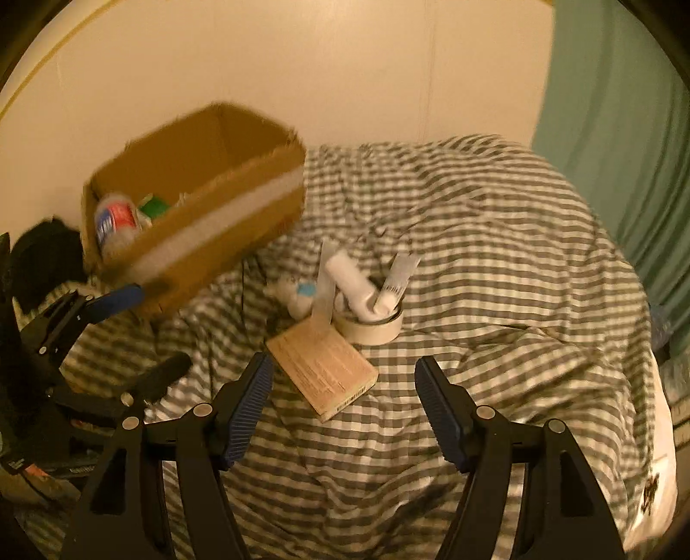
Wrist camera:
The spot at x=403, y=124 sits 415 millimetres from the camera.
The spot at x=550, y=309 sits 283 millimetres from the camera.
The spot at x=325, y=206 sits 391 millimetres from the camera.
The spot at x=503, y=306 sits 292 millimetres from the camera.
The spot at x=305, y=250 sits 371 millimetres from the camera.
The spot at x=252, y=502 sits 184 millimetres from the camera.
